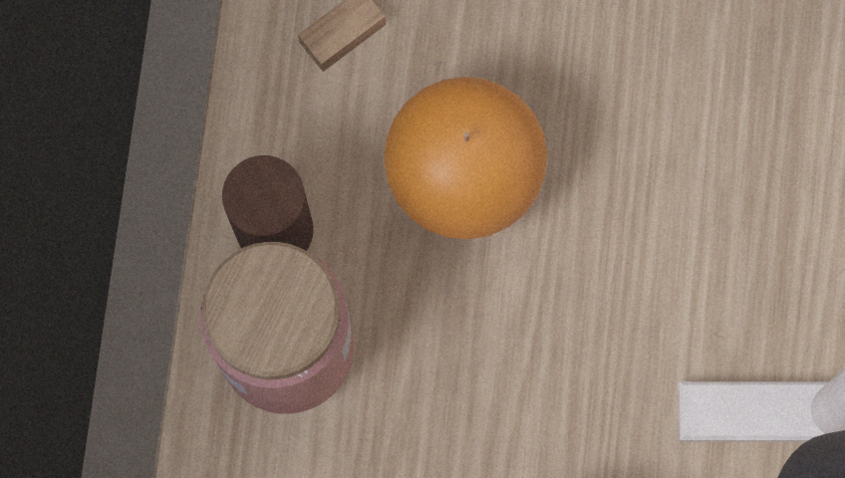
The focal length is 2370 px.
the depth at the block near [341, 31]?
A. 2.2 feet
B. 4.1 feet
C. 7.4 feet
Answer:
B.
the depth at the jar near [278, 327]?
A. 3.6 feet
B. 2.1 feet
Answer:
A.
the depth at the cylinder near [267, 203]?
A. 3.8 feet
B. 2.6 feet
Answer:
A.
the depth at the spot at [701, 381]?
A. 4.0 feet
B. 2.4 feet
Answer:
A.
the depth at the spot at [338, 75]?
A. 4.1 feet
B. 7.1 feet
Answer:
A.
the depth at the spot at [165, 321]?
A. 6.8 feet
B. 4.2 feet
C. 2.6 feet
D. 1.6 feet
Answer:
A.
